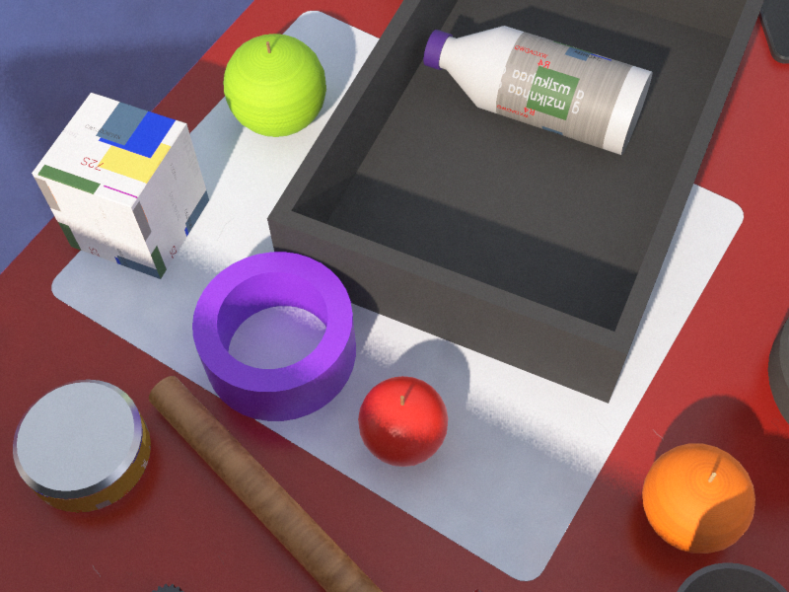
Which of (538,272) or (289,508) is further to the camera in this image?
(538,272)

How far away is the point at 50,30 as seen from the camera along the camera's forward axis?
3.630ft

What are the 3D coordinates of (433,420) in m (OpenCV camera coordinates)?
(0.025, 0.080, 0.666)

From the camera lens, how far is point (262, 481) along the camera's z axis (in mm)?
673

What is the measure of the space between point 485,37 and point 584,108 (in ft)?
0.321

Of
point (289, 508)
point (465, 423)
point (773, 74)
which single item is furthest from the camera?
point (773, 74)

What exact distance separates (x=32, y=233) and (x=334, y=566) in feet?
2.472

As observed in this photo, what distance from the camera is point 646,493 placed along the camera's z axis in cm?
65.0

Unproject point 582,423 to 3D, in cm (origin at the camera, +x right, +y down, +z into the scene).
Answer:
(13.0, 8.8, 71.4)

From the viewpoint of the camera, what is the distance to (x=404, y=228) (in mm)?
796

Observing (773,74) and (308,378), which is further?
(773,74)

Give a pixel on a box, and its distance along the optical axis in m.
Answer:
(123, 185), 0.708 m

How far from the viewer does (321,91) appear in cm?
81.3

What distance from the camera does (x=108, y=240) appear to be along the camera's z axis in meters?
0.758

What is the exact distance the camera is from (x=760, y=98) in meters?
0.860

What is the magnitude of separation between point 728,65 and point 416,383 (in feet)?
1.133

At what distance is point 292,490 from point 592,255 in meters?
0.285

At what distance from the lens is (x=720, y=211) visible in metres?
0.802
